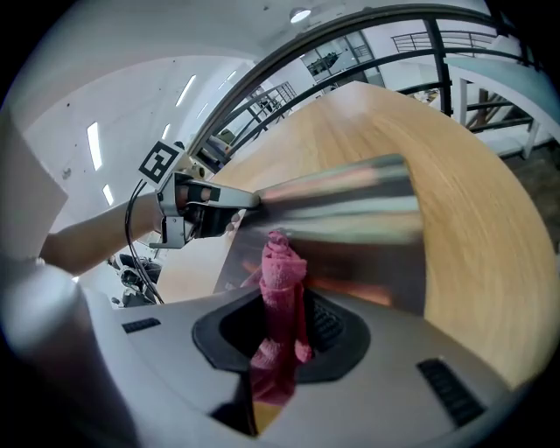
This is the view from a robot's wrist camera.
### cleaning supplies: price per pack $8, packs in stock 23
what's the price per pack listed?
the price per pack is $8.

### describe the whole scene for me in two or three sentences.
a gripper is holding a bunched-up pink cloth above a shiny, dark rectangular surface on a wooden table. on the left, an arm reaches in with another gripper-like device that has a black and white square marker on it. the background is a bright indoor space with white walls, ceiling lights and dark metal railings.

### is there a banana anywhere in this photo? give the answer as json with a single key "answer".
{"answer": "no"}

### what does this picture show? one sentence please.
it's a wide-angle view from a gripper holding some pink fabric over a wooden table, with a second handheld device coming in from the left.

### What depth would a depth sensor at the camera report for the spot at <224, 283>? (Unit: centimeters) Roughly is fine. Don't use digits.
seventeen centimetres

